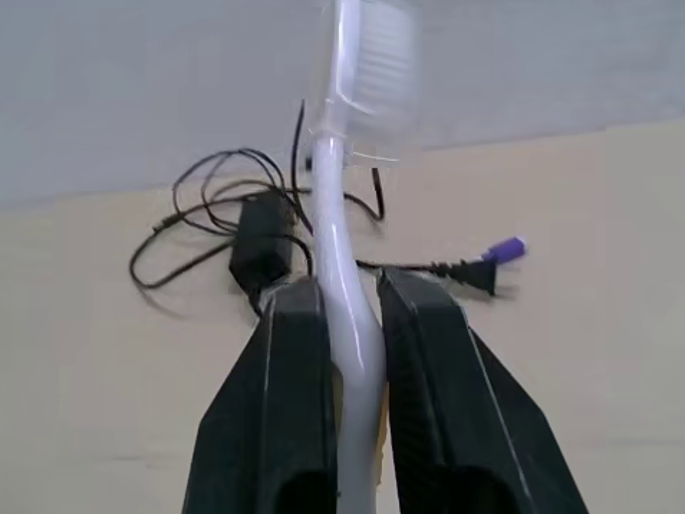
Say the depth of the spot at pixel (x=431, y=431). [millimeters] 63
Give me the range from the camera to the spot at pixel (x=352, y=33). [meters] 0.14
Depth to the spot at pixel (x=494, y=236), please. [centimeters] 45
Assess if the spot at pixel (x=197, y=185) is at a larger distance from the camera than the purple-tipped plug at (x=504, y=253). Yes
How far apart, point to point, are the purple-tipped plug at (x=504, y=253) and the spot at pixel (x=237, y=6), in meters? 0.33
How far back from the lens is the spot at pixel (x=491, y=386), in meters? 0.07
